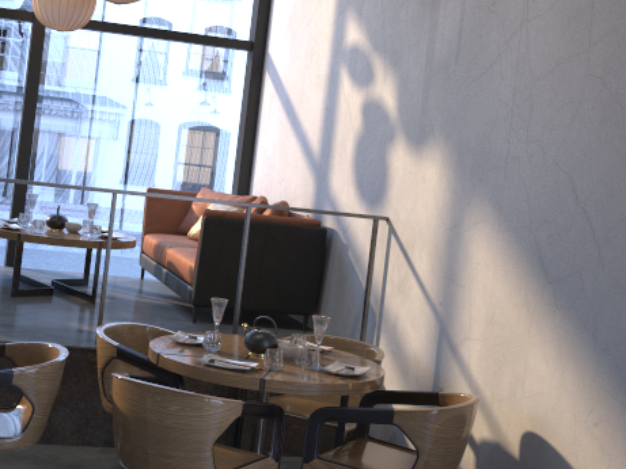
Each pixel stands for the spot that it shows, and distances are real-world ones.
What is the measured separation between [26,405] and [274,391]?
43.7 inches

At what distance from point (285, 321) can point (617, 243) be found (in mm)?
3863

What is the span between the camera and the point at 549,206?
5.27 meters

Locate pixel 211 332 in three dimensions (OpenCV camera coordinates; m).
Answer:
(-0.48, 0.46, 5.64)

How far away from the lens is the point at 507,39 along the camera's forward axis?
18.9ft

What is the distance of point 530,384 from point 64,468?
237 cm

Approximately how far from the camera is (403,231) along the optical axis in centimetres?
678

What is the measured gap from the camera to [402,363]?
21.8 feet

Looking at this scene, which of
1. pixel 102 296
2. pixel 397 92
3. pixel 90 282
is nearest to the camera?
pixel 102 296

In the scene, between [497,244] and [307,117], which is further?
[307,117]

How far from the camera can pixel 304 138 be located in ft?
28.4

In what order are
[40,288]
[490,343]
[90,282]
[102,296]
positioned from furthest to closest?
[90,282] > [40,288] > [102,296] > [490,343]

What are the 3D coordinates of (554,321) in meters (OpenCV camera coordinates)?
(1.00, 0.36, 5.16)

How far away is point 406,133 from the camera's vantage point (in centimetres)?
685

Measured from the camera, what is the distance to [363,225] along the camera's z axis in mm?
7392

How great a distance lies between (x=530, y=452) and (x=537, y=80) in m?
1.62

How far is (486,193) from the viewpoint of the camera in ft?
19.2

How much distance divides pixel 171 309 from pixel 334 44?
2.13 metres

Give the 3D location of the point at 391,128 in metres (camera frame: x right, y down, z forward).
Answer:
(0.46, -0.63, 7.08)

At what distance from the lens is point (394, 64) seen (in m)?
7.12

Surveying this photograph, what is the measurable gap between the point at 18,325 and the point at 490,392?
9.08 feet

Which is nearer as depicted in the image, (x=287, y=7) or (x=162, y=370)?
(x=162, y=370)

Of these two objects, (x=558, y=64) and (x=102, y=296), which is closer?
(x=558, y=64)
